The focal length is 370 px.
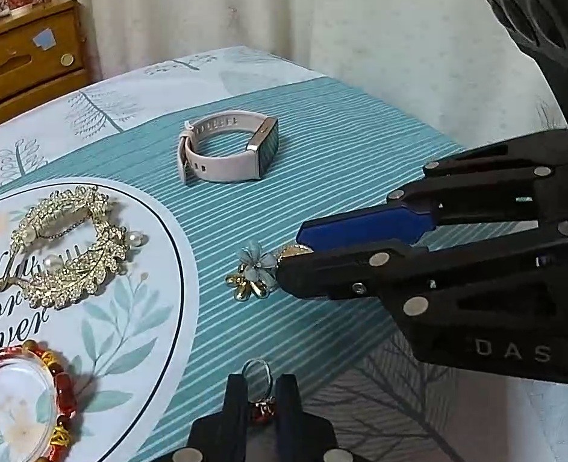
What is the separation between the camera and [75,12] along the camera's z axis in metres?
0.647

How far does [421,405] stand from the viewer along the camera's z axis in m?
0.123

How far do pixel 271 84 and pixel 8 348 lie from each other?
30.1 cm

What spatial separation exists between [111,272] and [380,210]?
121 millimetres

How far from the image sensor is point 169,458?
7.0cm

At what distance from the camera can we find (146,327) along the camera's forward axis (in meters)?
0.138

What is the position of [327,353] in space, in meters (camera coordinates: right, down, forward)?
(0.017, 0.047, 0.137)

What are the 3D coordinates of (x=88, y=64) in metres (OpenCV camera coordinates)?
(-0.454, -0.425, 0.749)

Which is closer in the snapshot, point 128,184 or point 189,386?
point 189,386

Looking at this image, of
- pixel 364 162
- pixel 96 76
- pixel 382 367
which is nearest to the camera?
pixel 382 367

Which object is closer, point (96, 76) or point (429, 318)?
point (429, 318)

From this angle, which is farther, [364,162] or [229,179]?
[364,162]

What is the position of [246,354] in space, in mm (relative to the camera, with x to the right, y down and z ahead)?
(-14, 47, 134)

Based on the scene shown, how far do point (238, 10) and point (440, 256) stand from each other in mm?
476

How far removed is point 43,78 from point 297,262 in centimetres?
86.5

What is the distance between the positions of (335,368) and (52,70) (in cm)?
90.0

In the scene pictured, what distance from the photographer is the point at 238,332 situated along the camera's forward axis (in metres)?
0.141

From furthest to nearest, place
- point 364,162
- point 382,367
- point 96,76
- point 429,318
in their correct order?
point 96,76 > point 364,162 > point 382,367 > point 429,318

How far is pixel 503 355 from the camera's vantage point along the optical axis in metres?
0.074

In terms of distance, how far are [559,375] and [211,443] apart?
87 millimetres

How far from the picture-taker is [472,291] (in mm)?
85

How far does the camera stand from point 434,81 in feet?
0.933

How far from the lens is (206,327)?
5.57 inches
